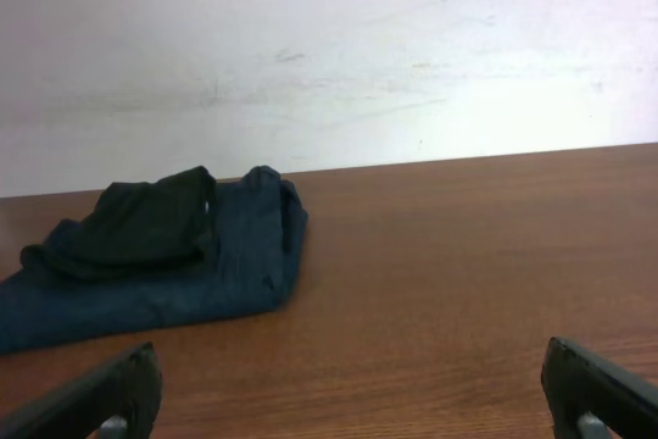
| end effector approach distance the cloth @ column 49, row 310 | 184 mm |
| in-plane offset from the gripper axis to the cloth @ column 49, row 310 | left 250 mm, down 135 mm |
